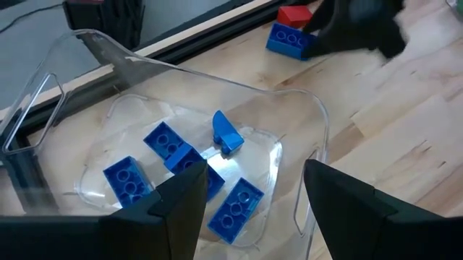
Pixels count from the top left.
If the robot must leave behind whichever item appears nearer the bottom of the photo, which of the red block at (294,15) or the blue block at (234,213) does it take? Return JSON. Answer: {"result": "the red block"}
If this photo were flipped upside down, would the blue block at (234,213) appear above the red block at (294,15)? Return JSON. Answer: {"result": "yes"}
